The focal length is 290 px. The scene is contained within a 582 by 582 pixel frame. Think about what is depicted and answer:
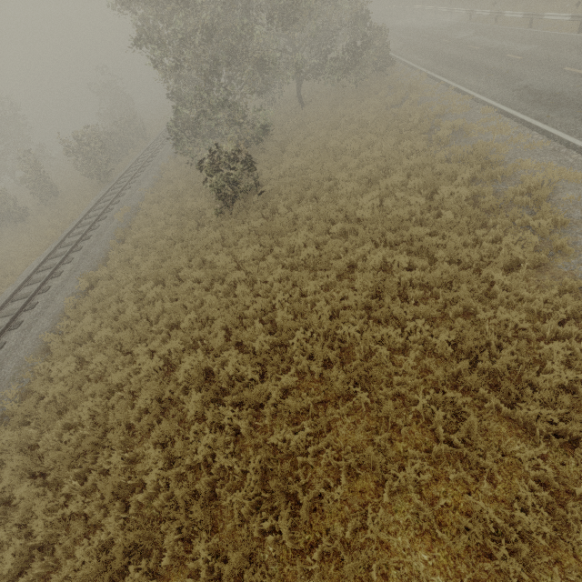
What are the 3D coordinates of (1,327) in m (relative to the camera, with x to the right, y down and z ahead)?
(-11.71, 1.49, 11.77)

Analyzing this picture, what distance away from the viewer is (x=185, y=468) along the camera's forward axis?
633cm

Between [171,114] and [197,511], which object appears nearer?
[197,511]

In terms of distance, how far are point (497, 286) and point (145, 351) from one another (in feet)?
32.3

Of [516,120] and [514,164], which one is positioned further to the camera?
[516,120]

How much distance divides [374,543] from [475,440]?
94.8 inches

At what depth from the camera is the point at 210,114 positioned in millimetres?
16047

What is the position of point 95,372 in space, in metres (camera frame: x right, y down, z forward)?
(-6.12, 2.54, 9.09)

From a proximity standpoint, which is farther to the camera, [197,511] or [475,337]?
[475,337]

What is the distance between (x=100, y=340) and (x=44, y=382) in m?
1.94

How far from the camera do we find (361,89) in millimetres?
21141

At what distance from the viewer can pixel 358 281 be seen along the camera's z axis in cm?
797

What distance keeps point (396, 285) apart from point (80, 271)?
1412 centimetres

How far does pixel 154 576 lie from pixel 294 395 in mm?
4004

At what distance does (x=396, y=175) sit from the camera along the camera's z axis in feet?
36.8

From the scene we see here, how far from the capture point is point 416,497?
460 centimetres

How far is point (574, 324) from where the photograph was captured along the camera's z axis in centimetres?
611

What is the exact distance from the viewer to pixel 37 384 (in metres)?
9.22

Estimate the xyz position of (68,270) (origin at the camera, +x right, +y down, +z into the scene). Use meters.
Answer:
(-10.64, -0.98, 13.92)

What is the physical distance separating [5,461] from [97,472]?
3.10m

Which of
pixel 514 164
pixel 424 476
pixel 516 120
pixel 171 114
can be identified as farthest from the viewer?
pixel 171 114

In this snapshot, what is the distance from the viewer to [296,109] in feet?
72.6

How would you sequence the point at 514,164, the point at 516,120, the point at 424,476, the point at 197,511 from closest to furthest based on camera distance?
1. the point at 424,476
2. the point at 197,511
3. the point at 514,164
4. the point at 516,120
